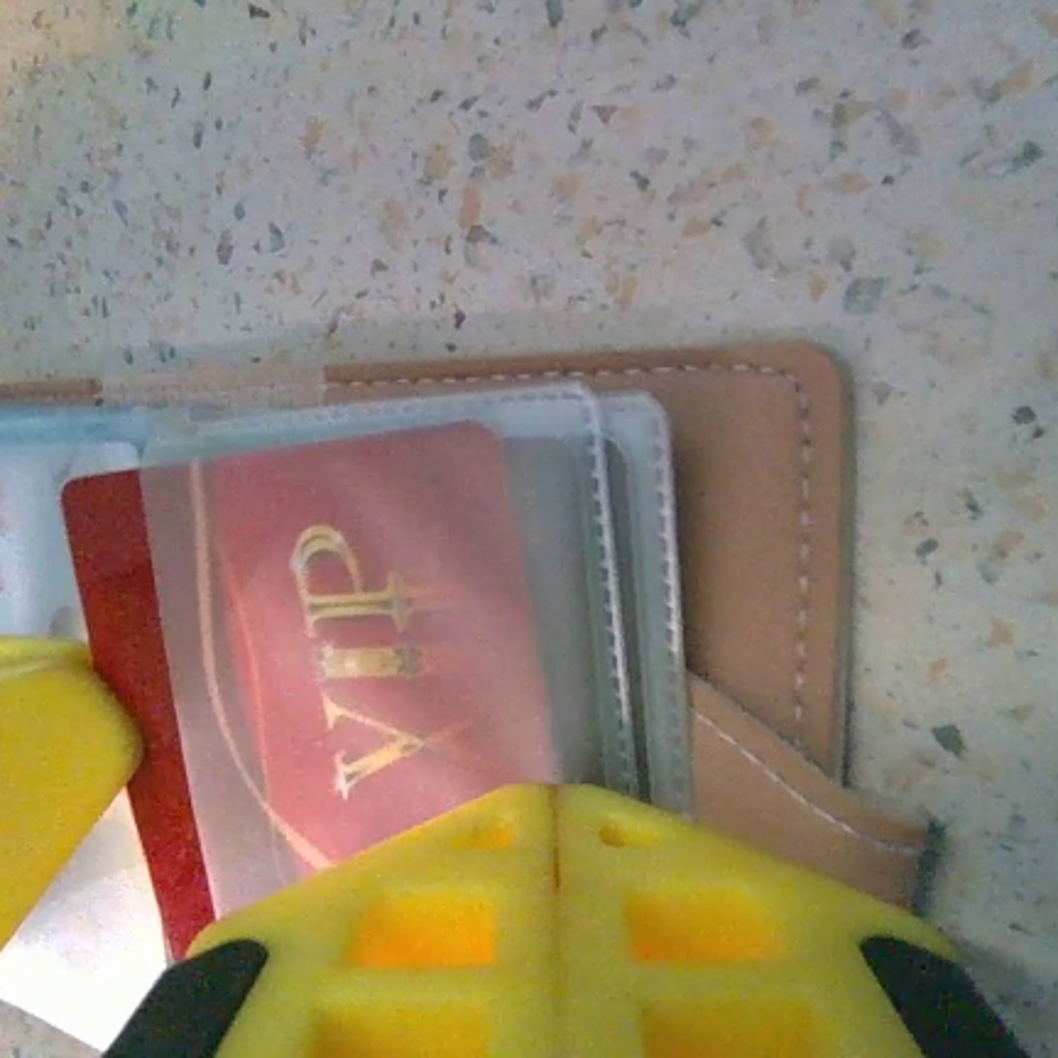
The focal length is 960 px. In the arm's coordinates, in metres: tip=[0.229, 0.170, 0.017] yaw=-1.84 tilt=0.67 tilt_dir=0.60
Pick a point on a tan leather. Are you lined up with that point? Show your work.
Tan leather: at (757, 415)
Where the gripper would land if it went straight down: (613, 799)
Error right in the image ~ 0.016 m
Error up in the image ~ 0.041 m
Image right, in the arm's axes = (cos(yaw), sin(yaw)) = (cos(-1.84), sin(-1.84)) = (-0.266, -0.964)
Image up, in the arm's axes = (-sin(yaw), cos(yaw)) = (0.964, -0.266)
Move = error right * image right + error up * image up = 0.016 * (-0.266, -0.964) + 0.041 * (0.964, -0.266) = (0.035, -0.026) m
New position = tip + move = (0.229, 0.170) + (0.035, -0.026) = (0.264, 0.144) m
Length of the move = sqrt(0.035**2 + (-0.026)**2) = 0.044 m
Lined up (within 0.02 m)? 0.044 >= 0.02, so no
